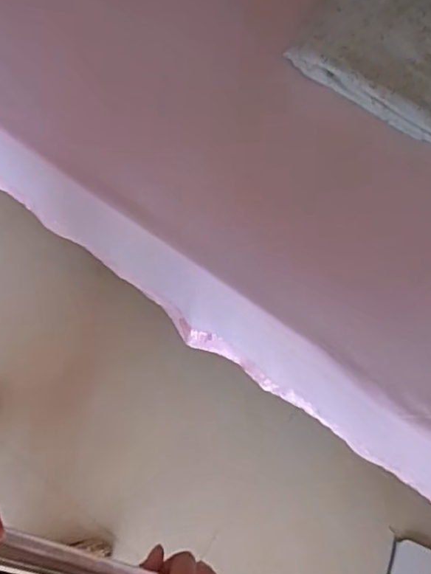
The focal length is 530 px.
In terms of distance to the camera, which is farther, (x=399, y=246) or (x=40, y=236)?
(x=40, y=236)

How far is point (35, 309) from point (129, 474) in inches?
22.18

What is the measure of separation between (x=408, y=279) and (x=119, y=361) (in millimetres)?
881

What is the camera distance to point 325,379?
0.844 metres

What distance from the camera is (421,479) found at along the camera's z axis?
0.885 meters

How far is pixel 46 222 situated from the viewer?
111.9 centimetres

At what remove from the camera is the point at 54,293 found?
1576mm

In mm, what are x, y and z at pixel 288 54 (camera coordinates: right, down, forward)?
(125, -401, 882)

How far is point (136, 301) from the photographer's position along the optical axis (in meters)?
1.525

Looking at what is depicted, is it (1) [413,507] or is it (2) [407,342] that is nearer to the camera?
(2) [407,342]

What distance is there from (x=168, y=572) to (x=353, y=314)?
1.521ft

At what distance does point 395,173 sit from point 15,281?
1.158 meters

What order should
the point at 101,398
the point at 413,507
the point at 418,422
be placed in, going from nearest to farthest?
the point at 418,422
the point at 413,507
the point at 101,398

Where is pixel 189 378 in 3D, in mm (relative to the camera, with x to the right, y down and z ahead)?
(-65, 230, 1394)

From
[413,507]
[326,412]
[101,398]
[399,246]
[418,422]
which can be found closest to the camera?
[418,422]

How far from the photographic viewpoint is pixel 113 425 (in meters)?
1.397

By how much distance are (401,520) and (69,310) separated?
1.000 metres

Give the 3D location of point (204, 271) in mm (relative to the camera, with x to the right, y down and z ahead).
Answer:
(-16, -26, 841)

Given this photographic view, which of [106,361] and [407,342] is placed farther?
[106,361]

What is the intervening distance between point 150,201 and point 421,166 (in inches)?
17.84

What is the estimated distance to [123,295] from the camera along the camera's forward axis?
1540 millimetres

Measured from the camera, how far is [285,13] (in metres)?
1.023

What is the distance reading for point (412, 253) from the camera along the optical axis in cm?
84.5
